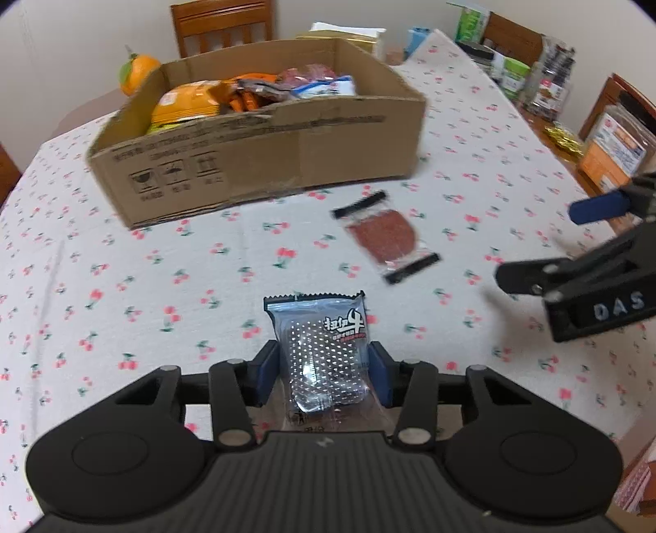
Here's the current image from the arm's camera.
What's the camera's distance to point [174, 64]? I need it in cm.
The camera is 29.3 cm from point [174, 64].
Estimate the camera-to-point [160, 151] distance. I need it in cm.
Maybe 16.9 cm.
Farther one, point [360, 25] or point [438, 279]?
I'd go with point [360, 25].
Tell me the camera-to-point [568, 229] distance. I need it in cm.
The depth is 22.8 cm.
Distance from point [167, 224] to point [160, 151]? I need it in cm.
They're about 6.8 cm apart.
